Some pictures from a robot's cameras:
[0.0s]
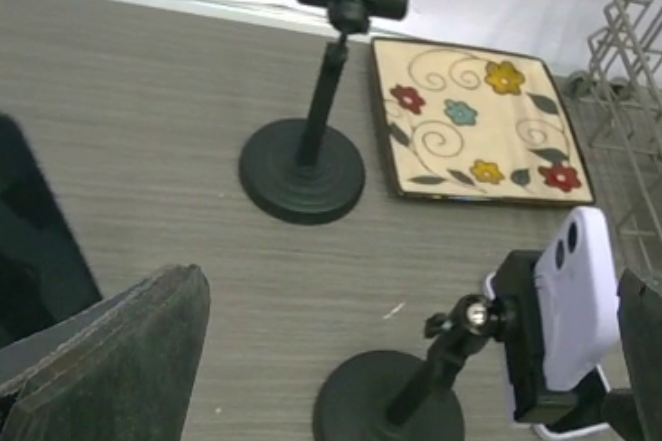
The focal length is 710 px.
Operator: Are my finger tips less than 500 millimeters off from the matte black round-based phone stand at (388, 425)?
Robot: yes
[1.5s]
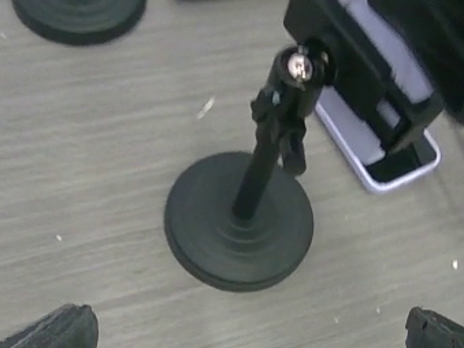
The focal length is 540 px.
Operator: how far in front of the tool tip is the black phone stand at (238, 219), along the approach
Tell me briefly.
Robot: About 188 millimeters.
